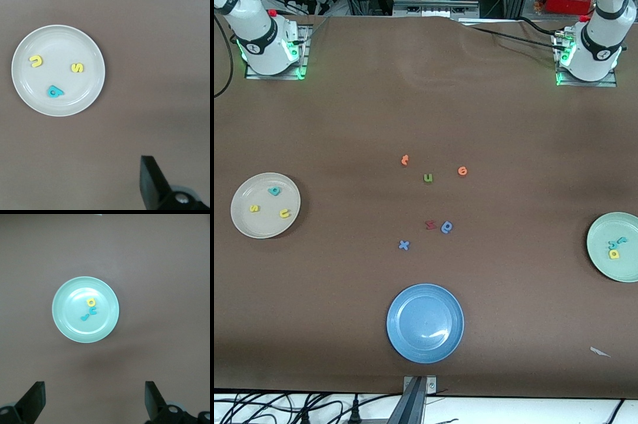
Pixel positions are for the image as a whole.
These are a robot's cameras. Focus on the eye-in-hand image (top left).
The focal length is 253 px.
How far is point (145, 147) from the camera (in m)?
0.59
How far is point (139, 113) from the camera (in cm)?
57.3
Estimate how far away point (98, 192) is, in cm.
61.5
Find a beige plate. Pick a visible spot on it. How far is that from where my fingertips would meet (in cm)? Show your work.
Where the fingertips would meet: at (68, 161), depth: about 16.4 cm
Beige plate: at (70, 103), depth: about 56.4 cm
Ahead = object depth - fingertip depth = 56.4 - 16.4 = 40.0 cm
Right of the fingertips: about -2.3 cm
Down from the fingertips: about 1.6 cm
Straight-line distance = sqrt(ahead^2 + right^2 + down^2) = sqrt(40.0^2 + (-2.3)^2 + 1.6^2) = 40.1 cm
